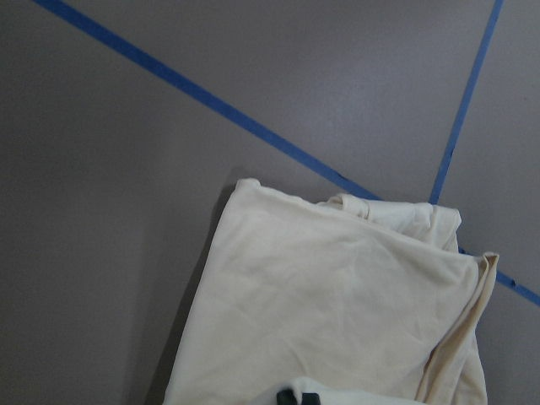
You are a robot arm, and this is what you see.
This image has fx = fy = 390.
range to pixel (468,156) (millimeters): 379
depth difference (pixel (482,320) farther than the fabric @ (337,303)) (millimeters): 76
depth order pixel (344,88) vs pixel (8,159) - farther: pixel (344,88)
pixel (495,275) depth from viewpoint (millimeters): 383
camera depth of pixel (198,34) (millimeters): 282
